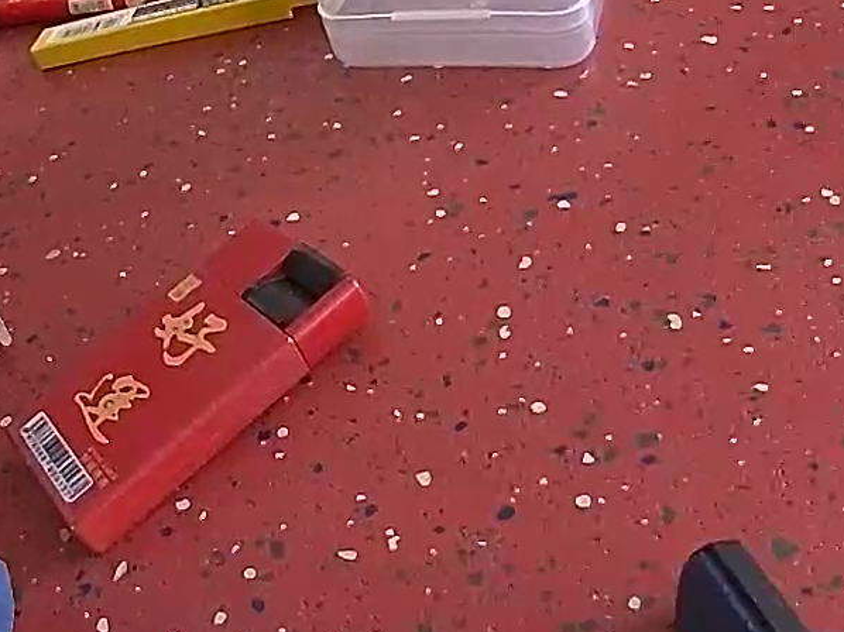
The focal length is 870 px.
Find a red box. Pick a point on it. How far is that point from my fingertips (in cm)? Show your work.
Where the fingertips would meet: pixel (348, 548), depth ≈ 12.9 cm
Red box: pixel (124, 428), depth ≈ 14.9 cm
Forward = object depth − fingertip depth = 14.9 − 12.9 = 2.0 cm
Right of the fingertips ≈ -3.9 cm
Down from the fingertips ≈ -1.5 cm
Total distance = √(forward² + right² + down²) = √(2.0² + (-3.9)² + (-1.5)²) = 4.6 cm
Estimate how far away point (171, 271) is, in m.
0.189
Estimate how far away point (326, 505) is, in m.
0.142
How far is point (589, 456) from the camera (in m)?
0.135
